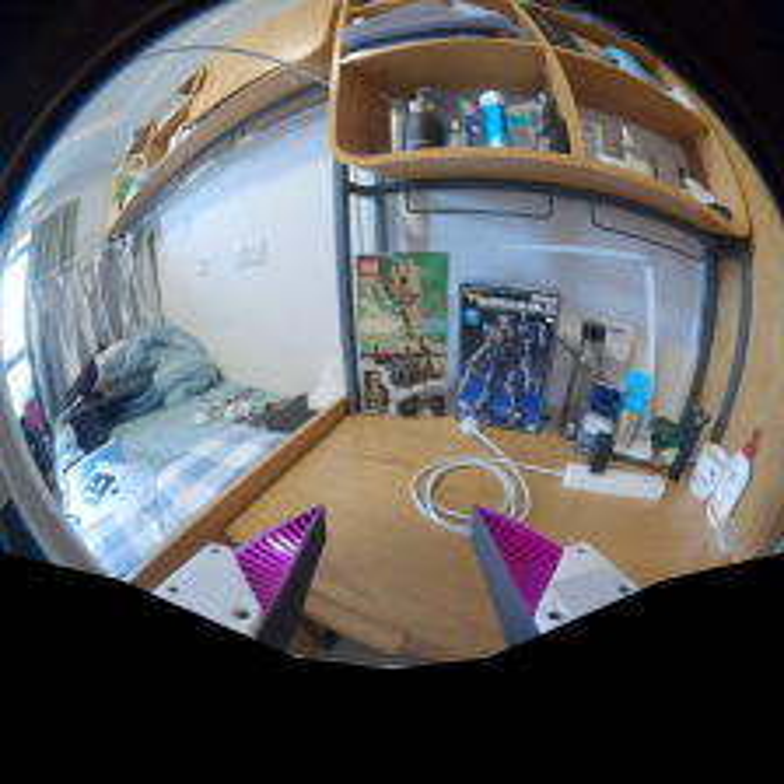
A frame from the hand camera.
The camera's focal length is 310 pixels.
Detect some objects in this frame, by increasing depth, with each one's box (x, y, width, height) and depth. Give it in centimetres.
1. white power strip: [564, 462, 101, 38]; 41.3 cm
2. white coiled cable: [410, 416, 154, 120]; 48.4 cm
3. blue toy robot box: [455, 284, 105, 150]; 53.4 cm
4. green LEGO box: [357, 252, 91, 164]; 60.7 cm
5. blue blanket: [105, 326, 115, 98]; 116.6 cm

